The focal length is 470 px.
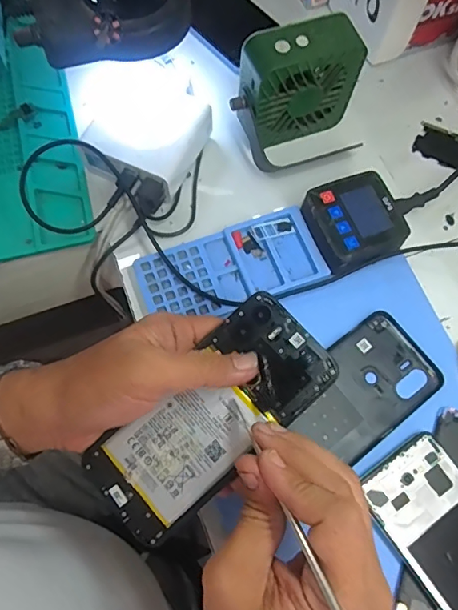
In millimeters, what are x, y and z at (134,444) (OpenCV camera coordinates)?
(-59, 87, 291)

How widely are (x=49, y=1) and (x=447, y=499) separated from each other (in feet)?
1.513

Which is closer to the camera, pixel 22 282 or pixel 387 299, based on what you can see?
pixel 387 299

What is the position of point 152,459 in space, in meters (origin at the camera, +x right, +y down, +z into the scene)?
(-0.047, 0.095, 0.289)

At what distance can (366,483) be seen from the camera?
13.05 inches

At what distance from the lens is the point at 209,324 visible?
0.304 meters

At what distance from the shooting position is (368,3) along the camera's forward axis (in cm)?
45.7

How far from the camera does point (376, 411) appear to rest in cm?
35.7

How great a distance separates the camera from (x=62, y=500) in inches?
18.56

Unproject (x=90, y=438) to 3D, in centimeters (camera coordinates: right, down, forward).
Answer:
(-8.6, 8.2, 29.0)

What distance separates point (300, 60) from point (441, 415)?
295mm

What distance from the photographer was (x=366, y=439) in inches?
13.66

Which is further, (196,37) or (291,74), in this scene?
(196,37)

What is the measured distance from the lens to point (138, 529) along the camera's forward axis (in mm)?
284

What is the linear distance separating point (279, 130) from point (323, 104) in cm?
4.4

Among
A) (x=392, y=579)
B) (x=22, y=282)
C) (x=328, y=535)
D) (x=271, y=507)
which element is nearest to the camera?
(x=328, y=535)

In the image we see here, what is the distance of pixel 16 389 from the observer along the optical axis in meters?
0.276

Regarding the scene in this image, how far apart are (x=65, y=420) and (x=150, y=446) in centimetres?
5.5

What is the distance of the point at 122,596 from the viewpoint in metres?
0.362

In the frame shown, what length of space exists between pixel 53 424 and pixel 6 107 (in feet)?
1.057

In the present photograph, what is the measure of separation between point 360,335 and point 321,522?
0.193m

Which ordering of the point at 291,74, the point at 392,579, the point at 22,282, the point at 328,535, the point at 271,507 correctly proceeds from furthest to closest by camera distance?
1. the point at 22,282
2. the point at 291,74
3. the point at 392,579
4. the point at 271,507
5. the point at 328,535

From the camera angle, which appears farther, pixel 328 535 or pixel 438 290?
pixel 438 290
